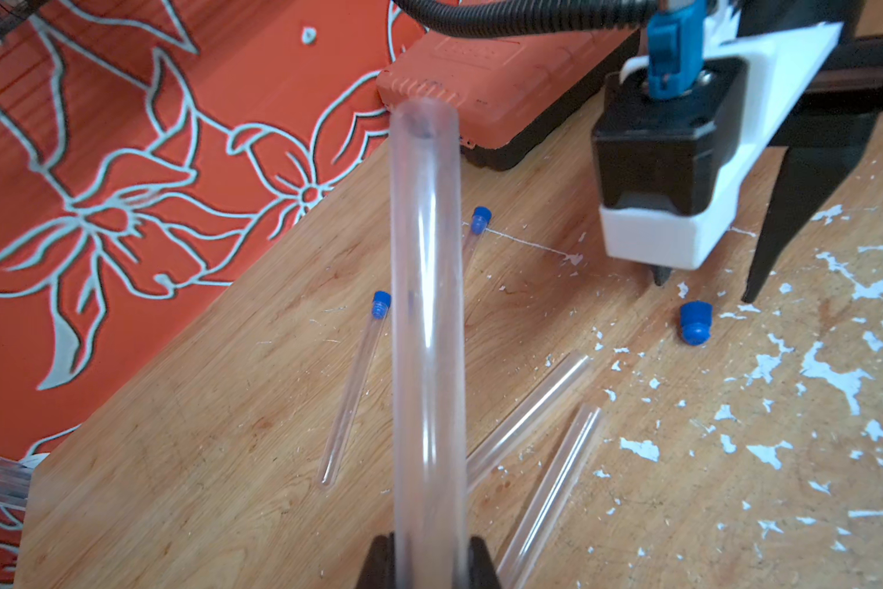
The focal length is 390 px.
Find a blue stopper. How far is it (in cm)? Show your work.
Pixel: (693, 311)
Endpoints: (696, 301), (696, 345)
Size in the image = 345 - 301 = 44 px
Real size ~ 2.4 cm
Depth = focal length * real size / size in the image = 390 * 2.4 / 44 = 21.3 cm
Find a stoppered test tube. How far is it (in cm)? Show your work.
Pixel: (356, 381)
Endpoints: (323, 488), (383, 291)
Size in the image = sqrt((383 - 323)**2 + (488 - 291)**2) = 206 px
Real size ~ 15.9 cm
Depth = focal length * real size / size in the image = 390 * 15.9 / 206 = 30.1 cm
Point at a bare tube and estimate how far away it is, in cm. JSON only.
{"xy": [531, 536], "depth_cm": 21.2}
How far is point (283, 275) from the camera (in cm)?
46.9
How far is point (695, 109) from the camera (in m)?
0.104
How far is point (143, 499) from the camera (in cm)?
36.8
